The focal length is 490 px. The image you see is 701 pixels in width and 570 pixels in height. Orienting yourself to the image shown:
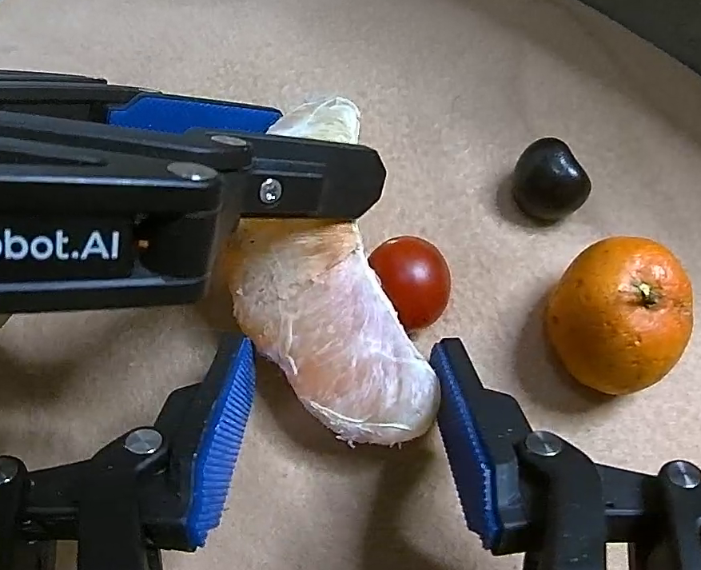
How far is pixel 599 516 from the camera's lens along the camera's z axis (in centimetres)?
6.0

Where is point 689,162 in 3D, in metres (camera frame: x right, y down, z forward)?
(0.128, -0.042, 0.149)

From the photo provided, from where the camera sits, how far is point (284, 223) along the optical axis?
0.407 feet

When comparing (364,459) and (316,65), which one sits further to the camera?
(316,65)

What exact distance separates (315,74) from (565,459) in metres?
0.158

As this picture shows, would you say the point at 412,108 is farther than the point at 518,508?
Yes

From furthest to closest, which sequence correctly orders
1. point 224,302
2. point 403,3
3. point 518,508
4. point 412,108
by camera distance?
point 403,3 > point 412,108 > point 224,302 > point 518,508

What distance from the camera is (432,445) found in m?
0.124

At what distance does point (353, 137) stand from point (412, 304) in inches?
2.27

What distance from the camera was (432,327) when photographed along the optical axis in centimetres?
13.6

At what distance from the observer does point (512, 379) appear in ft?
0.422

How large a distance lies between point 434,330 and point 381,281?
0.024 meters

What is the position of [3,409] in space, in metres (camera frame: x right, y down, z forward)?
(-0.113, 0.045, 0.130)

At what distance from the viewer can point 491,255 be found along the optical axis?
0.143 metres

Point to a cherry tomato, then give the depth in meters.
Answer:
(412, 280), 0.123 meters

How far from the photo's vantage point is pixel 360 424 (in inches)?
4.29

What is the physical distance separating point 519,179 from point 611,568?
0.118 metres

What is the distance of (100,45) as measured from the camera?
0.196m
